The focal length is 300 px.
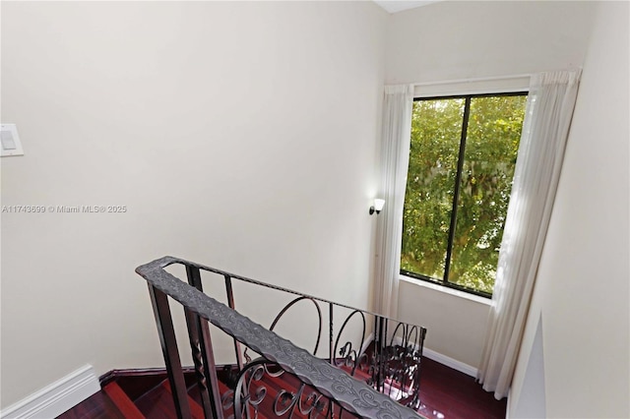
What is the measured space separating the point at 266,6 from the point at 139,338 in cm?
230

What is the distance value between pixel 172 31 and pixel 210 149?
2.14 feet

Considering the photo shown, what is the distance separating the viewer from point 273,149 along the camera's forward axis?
7.66 feet

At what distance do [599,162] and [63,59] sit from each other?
272 cm

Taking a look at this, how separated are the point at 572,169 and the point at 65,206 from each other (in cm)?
340

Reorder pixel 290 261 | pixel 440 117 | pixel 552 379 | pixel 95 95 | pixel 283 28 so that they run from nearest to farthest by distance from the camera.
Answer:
pixel 95 95 < pixel 552 379 < pixel 283 28 < pixel 290 261 < pixel 440 117

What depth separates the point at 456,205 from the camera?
3.89 m

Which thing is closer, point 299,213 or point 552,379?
point 552,379

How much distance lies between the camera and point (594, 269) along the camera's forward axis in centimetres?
142

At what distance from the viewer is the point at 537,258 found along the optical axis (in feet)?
10.4

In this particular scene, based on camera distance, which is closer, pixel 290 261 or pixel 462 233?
pixel 290 261

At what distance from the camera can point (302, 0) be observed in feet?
7.75

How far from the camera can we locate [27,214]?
125 centimetres

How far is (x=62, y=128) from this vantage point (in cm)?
129

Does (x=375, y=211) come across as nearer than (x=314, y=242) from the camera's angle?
No

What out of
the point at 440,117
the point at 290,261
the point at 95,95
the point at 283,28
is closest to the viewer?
the point at 95,95

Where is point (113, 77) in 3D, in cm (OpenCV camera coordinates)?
(-95, -63, 141)

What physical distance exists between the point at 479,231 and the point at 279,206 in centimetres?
279

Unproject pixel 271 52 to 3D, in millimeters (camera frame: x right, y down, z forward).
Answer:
(-321, -1152, 2178)

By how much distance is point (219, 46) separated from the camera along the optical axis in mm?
1836

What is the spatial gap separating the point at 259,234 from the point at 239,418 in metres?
1.62

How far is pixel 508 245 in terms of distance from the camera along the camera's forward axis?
135 inches

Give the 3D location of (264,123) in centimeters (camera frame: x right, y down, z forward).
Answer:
(-38, -64, 222)
